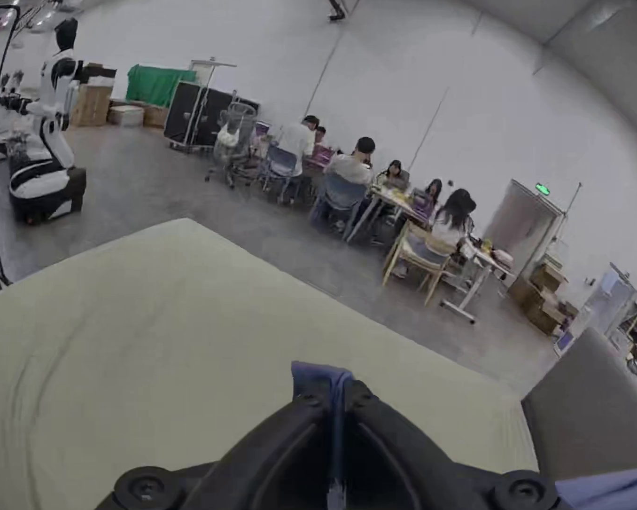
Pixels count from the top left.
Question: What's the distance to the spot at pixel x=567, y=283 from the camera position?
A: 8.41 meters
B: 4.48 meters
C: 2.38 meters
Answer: B

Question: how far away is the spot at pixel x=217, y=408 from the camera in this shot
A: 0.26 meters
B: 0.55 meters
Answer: B

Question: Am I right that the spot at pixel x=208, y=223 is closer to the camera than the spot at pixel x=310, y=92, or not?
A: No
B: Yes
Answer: B

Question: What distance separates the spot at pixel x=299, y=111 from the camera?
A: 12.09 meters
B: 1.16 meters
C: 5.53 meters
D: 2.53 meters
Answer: C

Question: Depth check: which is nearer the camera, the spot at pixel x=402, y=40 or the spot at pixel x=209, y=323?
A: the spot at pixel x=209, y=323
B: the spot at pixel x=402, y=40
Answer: A

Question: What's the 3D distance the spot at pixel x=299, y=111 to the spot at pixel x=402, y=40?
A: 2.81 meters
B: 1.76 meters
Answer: A

